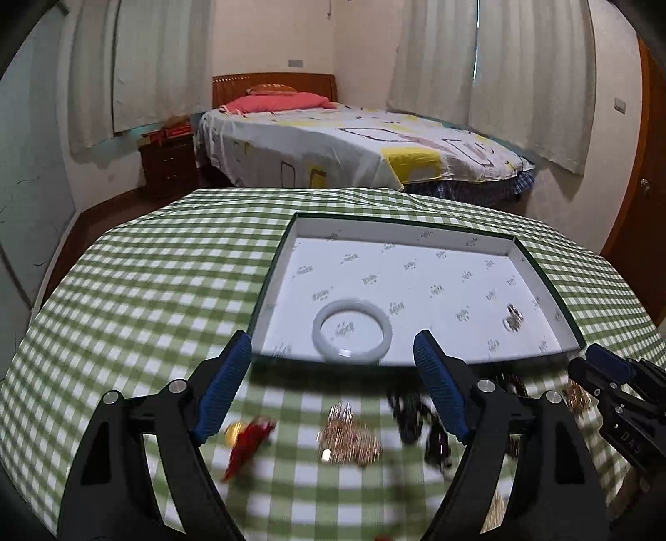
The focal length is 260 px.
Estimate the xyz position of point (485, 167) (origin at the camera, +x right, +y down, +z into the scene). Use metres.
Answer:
(0.623, -0.411, 0.856)

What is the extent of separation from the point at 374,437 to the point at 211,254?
11.09 inches

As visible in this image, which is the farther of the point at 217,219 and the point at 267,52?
the point at 267,52

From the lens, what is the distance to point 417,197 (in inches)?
20.96

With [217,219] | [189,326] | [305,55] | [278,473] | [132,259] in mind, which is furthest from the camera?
[305,55]

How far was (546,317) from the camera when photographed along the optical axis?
235 mm

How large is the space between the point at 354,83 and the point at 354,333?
9.276 feet

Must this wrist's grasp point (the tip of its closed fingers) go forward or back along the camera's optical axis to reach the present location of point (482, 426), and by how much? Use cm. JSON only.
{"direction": "back", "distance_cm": 7.7}

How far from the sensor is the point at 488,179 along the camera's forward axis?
2.863ft

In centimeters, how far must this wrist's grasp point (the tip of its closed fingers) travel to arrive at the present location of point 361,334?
10.0

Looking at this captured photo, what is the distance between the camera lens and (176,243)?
13.00 inches

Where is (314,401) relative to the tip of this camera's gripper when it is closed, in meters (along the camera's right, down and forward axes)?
(-0.014, 0.065, 0.043)

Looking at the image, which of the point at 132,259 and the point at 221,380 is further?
the point at 132,259

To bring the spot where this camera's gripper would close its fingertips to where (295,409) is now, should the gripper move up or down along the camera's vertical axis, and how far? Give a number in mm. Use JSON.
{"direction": "down", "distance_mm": 69}

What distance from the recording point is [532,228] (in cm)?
49.3

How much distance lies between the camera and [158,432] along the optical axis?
48 millimetres

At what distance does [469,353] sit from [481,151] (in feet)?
3.916

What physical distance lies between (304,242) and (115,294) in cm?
26.8

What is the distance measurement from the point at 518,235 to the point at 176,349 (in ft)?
1.793

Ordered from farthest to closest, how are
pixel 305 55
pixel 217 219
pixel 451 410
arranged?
pixel 305 55
pixel 217 219
pixel 451 410

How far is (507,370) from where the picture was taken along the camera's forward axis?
0.170 m

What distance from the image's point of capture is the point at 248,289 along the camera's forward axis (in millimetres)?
265

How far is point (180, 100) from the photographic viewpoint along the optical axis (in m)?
1.553

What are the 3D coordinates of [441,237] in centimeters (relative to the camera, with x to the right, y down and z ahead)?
(15.1, -4.3, 33.5)

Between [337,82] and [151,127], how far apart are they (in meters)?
2.022

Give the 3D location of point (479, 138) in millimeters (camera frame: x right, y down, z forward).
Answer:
(939, -837, 1300)

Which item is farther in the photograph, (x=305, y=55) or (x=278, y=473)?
(x=305, y=55)
